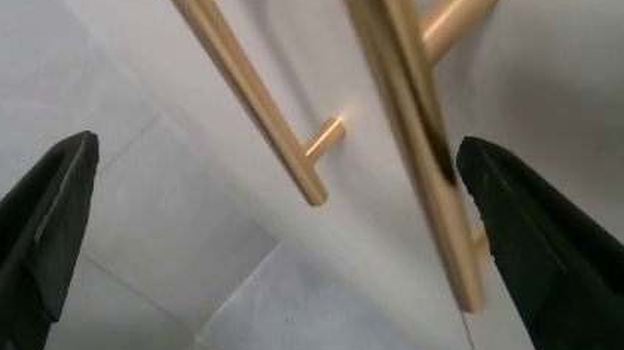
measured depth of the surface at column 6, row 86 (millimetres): 461
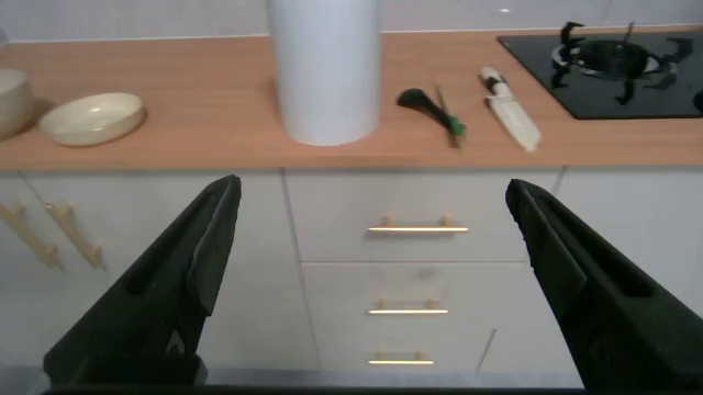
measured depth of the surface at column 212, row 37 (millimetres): 942
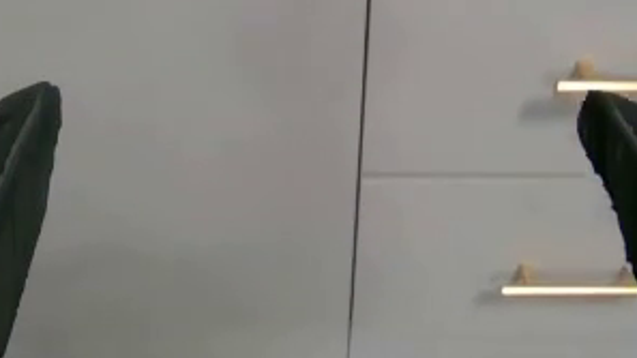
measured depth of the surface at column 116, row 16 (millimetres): 456
